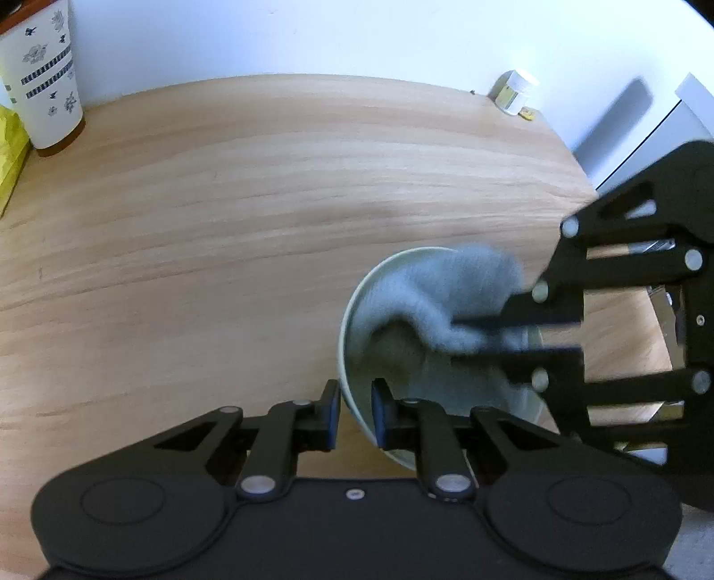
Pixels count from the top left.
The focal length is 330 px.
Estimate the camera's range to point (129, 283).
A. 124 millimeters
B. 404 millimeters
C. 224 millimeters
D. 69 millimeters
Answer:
C
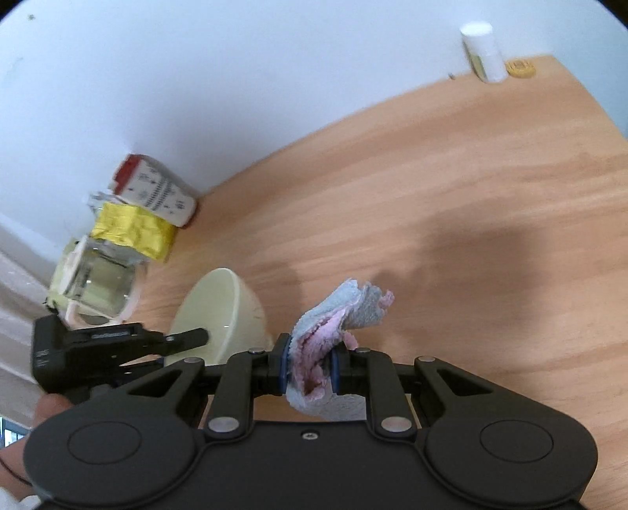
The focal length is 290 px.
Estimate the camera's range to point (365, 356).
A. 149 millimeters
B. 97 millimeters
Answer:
B
